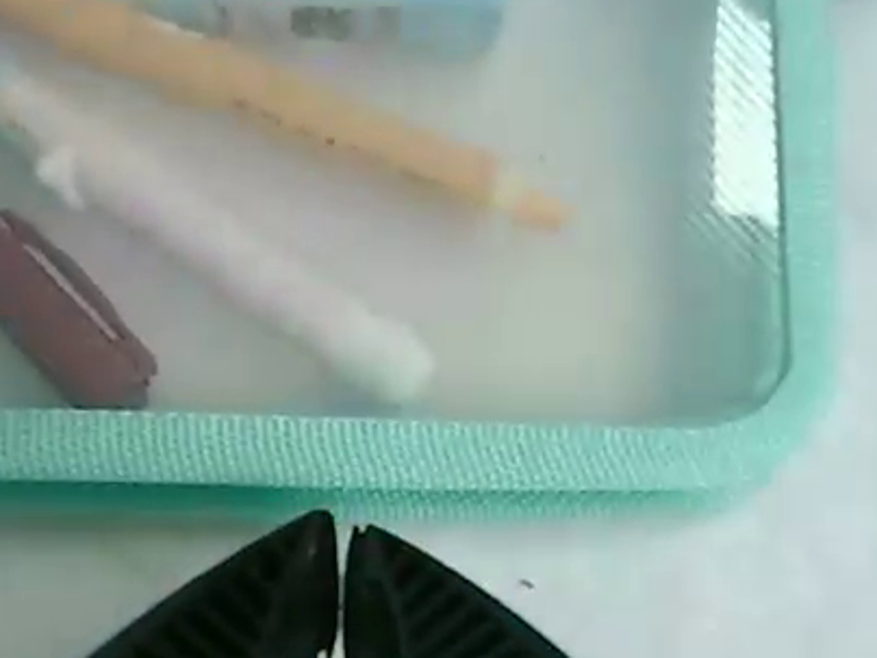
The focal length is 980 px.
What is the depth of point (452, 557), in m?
0.166
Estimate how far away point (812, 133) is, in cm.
18.0
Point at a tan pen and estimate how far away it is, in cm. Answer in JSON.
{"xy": [105, 33], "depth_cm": 17.0}
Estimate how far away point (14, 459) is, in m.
0.151
